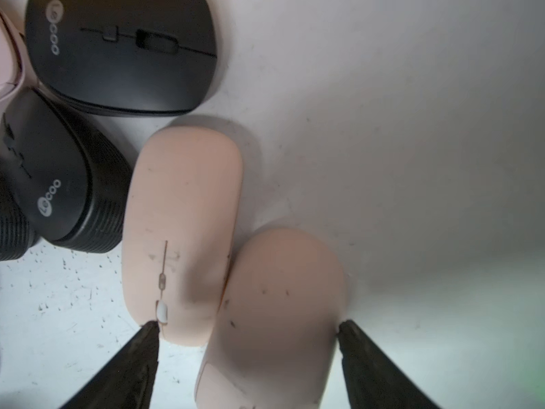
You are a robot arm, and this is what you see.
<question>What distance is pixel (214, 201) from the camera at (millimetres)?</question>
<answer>103</answer>
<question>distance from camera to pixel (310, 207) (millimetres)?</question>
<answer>118</answer>
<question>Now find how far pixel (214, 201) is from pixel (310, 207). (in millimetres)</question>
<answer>48</answer>
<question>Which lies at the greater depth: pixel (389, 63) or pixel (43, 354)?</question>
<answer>pixel (43, 354)</answer>
